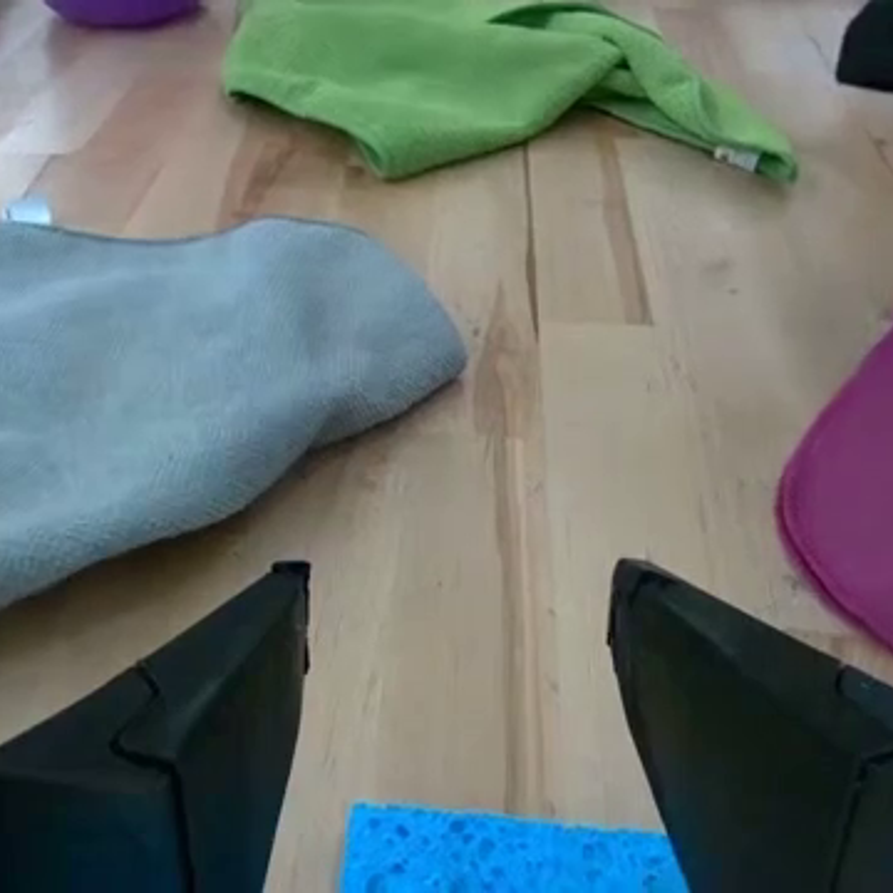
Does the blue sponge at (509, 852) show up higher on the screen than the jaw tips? No.
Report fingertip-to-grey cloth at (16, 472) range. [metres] About 0.164 metres.
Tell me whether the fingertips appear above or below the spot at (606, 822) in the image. Above.
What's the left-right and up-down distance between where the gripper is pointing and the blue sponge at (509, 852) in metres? Right by 0.014 metres, then down by 0.077 metres.
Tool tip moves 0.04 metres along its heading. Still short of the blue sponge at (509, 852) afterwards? No.
